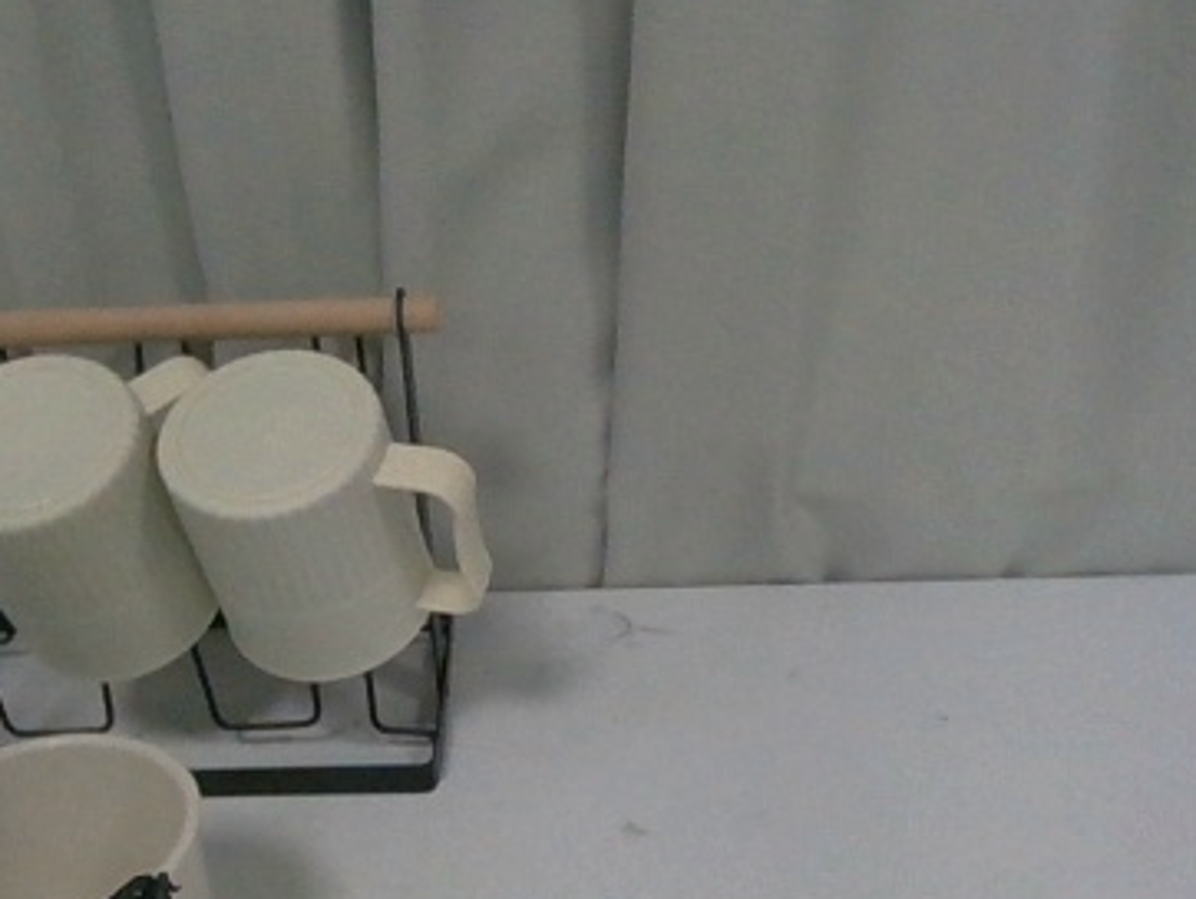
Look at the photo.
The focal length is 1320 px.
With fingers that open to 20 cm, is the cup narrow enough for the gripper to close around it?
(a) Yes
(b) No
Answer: a
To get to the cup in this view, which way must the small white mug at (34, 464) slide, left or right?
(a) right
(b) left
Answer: a
